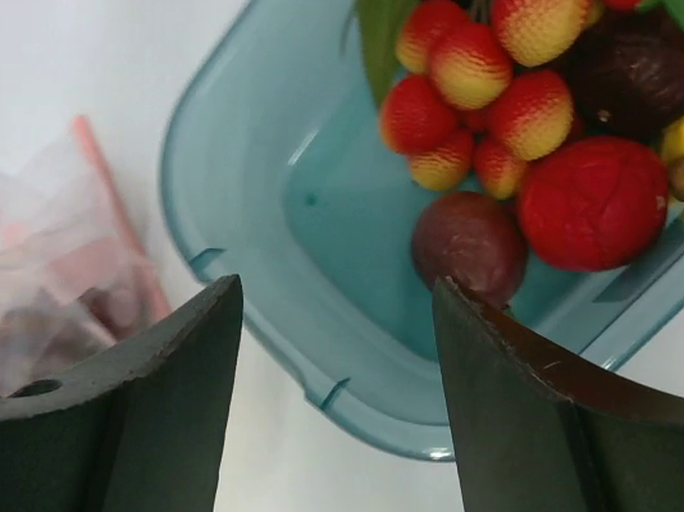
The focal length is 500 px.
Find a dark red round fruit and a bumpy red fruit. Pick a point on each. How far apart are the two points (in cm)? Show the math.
Dark red round fruit: at (466, 238), depth ~ 25.2 cm
Bumpy red fruit: at (415, 119), depth ~ 25.3 cm
Offset in the image plane ~ 6.5 cm
Depth offset = 25.3 - 25.2 = 0.1 cm
Distance = sqrt(offset in the image plane**2 + depth offset**2) = sqrt(6.5**2 + 0.1**2) = 6.5 cm
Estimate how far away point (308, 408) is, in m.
0.326
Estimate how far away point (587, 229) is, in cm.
22.1
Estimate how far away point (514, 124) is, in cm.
23.4
